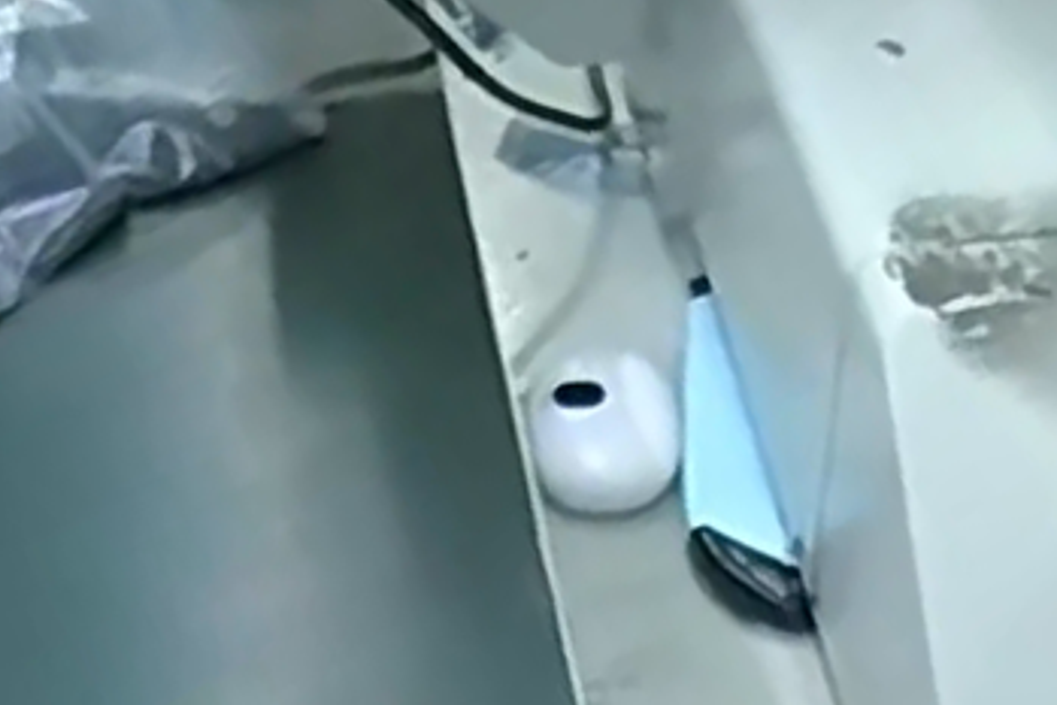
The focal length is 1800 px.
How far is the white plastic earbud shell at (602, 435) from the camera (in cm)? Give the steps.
Edges: (602, 350), (602, 520)
True size: about 5.2 cm
Size in pixels = 520 - 350 = 170 px
Distance from the camera = focal length * true size / size in pixels = 1800 * 5.2 / 170 = 55.1 cm
